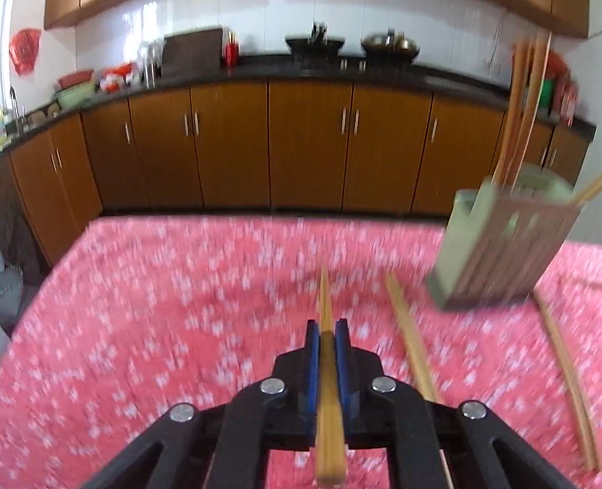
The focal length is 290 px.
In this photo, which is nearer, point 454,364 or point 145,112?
point 454,364

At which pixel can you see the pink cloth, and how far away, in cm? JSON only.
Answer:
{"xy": [138, 328], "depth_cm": 24.4}

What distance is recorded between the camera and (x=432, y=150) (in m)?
1.306

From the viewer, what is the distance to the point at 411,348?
23.0cm

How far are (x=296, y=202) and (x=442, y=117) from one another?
34.24 inches

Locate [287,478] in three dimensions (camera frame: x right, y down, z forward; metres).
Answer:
(-0.013, 0.155, 0.149)

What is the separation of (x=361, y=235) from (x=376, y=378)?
0.298m

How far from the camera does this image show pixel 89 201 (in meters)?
1.474

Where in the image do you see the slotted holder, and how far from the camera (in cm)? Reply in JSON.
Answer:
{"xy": [505, 252], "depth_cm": 21.6}

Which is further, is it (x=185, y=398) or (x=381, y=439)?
(x=185, y=398)

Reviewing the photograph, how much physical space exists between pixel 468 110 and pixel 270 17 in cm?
127.9

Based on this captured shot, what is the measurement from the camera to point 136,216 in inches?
65.73

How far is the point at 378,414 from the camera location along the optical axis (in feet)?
0.224

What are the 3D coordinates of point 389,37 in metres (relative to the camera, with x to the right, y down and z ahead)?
(0.414, -1.043, 1.146)

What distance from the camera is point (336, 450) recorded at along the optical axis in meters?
0.063

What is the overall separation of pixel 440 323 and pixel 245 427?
0.812 ft

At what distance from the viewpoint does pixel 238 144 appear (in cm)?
136.3

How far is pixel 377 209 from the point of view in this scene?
1546mm

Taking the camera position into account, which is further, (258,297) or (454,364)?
(258,297)
